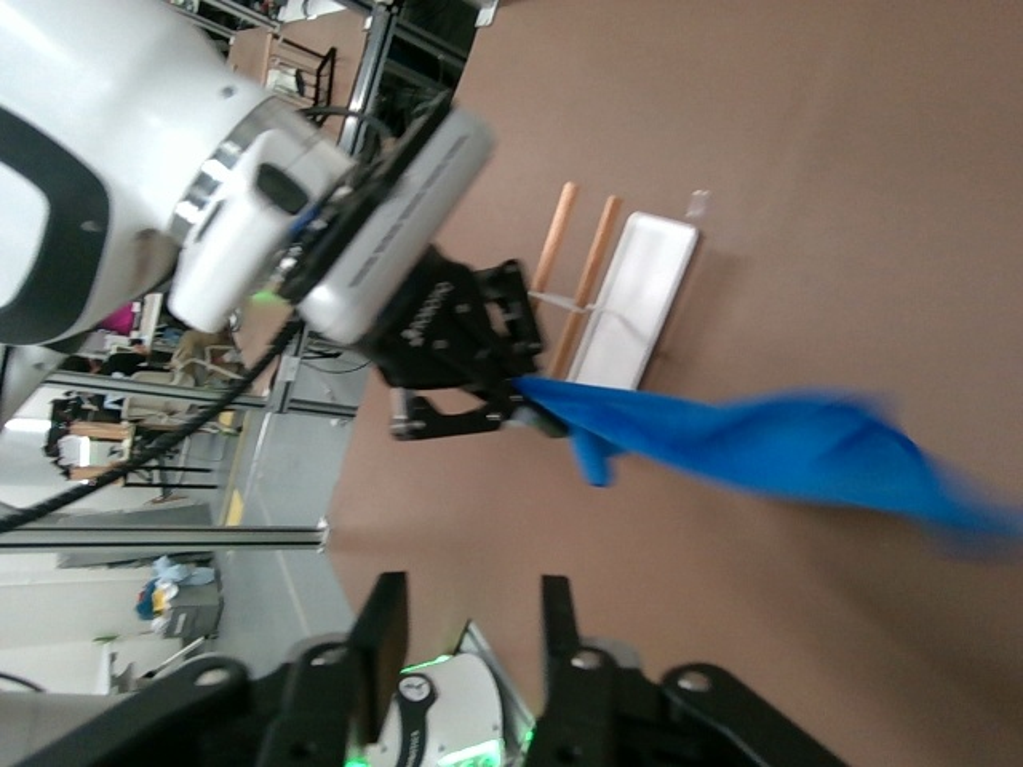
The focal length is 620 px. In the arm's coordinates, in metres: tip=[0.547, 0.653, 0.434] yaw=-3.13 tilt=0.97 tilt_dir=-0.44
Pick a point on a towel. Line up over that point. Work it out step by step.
Towel: at (769, 451)
Spot straight below the gripper: (1003, 561)
Gap right in the picture ≈ -0.040 m
Gap up in the picture ≈ 0.065 m
Picture right, in the arm's axes = (cos(yaw), sin(yaw)) = (cos(-3.13), sin(-3.13)) = (-1.000, -0.012)
Picture up, in the arm's axes = (-sin(yaw), cos(yaw)) = (0.012, -1.000)
Move = gap right × picture right + gap up × picture up = -0.040 × (-1.000, -0.012) + 0.065 × (0.012, -1.000) = (0.041, -0.065) m
New position = tip + move = (0.547, 0.653) + (0.041, -0.065) = (0.588, 0.588) m
Distance to move = √(0.041² + (-0.065)²) = 0.077 m
Already lined up (within 0.02 m)? 0.077 ≥ 0.02, so no
